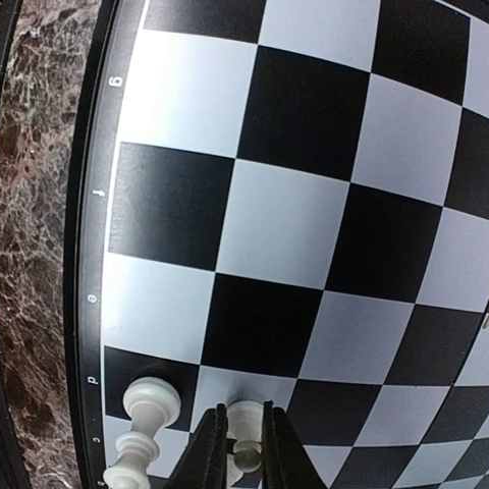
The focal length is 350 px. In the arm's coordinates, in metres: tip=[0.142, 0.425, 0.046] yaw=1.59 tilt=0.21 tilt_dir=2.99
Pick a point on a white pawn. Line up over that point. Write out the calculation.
White pawn: pixel (152, 401)
Where the gripper would land: (243, 393)
Gap right in the image ~ -0.029 m
Gap up in the image ~ 0.003 m
Image right, in the arm's axes = (cos(yaw), sin(yaw)) = (cos(1.59), sin(1.59)) = (-0.019, 1.000)
Image up, in the arm's axes = (-sin(yaw), cos(yaw)) = (-1.000, -0.019)
Move = gap right * image right + gap up * image up = -0.029 * (-0.019, 1.000) + 0.003 * (-1.000, -0.019) = (-0.002, -0.029) m
New position = tip + move = (0.142, 0.425) + (-0.002, -0.029) = (0.140, 0.396) m
Distance to move = sqrt((-0.002)**2 + (-0.029)**2) = 0.029 m
Already lined up (within 0.02 m)? 0.029 >= 0.02, so no
